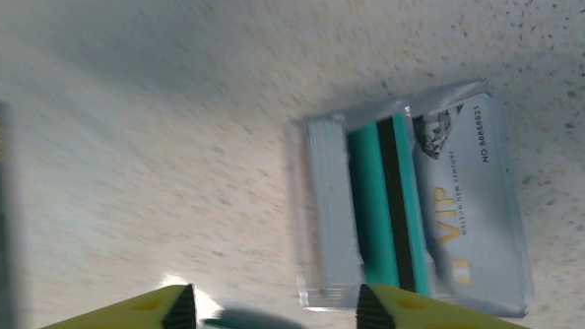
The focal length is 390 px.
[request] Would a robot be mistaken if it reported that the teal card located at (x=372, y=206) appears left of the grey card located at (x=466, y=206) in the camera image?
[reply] no
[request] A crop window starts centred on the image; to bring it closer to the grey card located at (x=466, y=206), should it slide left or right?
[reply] right
